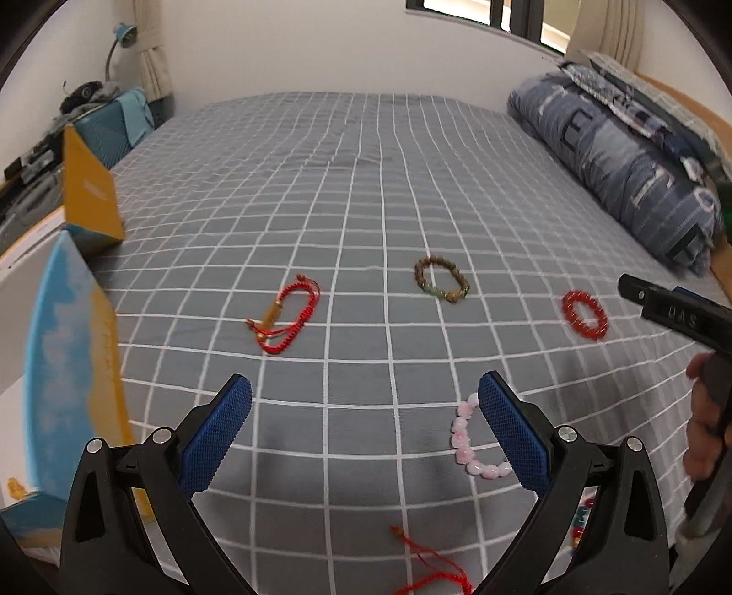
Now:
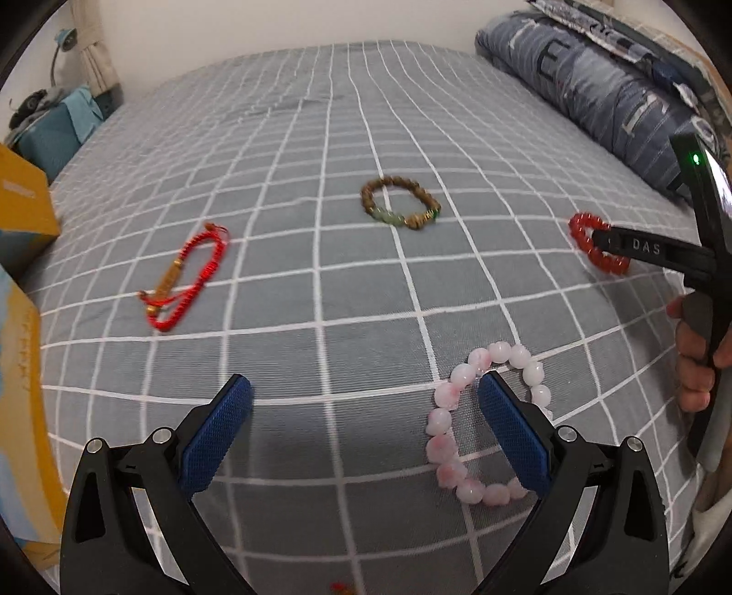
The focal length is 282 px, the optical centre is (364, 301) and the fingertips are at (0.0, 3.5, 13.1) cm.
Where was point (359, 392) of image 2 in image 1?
[415, 404]
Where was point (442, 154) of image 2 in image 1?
[473, 236]
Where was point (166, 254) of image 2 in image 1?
[263, 292]
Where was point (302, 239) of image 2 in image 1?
[375, 300]
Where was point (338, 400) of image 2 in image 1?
[402, 408]
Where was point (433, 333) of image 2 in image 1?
[459, 373]
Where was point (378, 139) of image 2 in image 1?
[424, 216]
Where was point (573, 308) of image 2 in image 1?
[551, 365]
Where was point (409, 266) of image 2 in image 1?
[446, 329]
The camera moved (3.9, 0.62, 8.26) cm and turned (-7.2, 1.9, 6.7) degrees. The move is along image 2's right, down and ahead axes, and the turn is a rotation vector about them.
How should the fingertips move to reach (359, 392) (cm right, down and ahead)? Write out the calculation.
In image 1: (415, 404)
Lens distortion: too large to triangulate
Depth by eye ≈ 11.8 cm
Right of the camera = (x − centre x) × depth ÷ focal length = (359 − 364) × 11.8 ÷ 282 = -0.2 cm
Down from the camera = (y − centre y) × depth ÷ focal length = (392 − 301) × 11.8 ÷ 282 = 3.8 cm
From the fingertips = (right, down, depth) − fingertips = (-0.2, 3.8, 11.8) − (0.0, 3.5, 13.1) = (-0.2, 0.3, -1.3) cm
Between the fingers? yes
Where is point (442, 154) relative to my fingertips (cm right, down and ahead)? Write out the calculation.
In image 1: (473, 236)
Lens distortion: too large to triangulate
Depth by eye ≈ 25.5 cm
Right of the camera ≈ 8.1 cm
Down from the camera ≈ -15.1 cm
From the fingertips = (right, down, depth) − fingertips = (8.1, -15.1, 25.5) − (0.0, 3.5, 13.1) = (8.1, -18.6, 12.4) cm
Between the fingers? no
